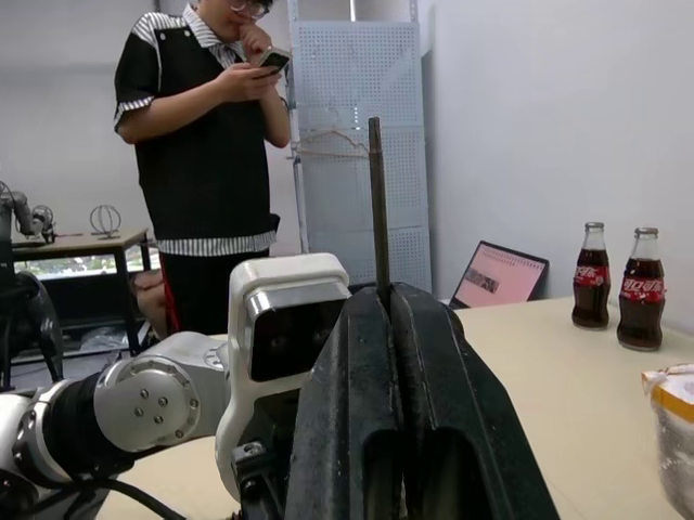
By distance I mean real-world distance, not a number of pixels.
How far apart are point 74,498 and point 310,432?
300 millimetres

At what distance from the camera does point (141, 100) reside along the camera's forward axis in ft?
3.068

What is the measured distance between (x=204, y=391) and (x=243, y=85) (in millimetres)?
896

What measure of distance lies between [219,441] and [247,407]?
21 mm

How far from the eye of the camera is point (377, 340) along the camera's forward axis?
0.072 metres

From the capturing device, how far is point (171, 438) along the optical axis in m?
0.244

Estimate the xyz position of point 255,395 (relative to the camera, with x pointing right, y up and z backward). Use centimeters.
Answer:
(-3.4, -5.3, -16.5)

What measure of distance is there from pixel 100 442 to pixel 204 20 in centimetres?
102.9

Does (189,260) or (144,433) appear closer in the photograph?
(144,433)

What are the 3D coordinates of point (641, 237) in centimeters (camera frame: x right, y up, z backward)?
(46.4, 3.7, -65.2)

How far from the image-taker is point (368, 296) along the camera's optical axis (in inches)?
3.41

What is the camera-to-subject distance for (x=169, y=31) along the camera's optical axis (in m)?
0.959

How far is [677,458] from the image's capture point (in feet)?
1.139

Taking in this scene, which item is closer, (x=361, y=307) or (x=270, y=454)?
(x=361, y=307)

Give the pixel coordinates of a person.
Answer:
(207, 163)

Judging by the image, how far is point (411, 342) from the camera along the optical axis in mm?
72

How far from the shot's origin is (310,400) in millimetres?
65

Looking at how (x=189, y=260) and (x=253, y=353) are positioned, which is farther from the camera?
(x=189, y=260)
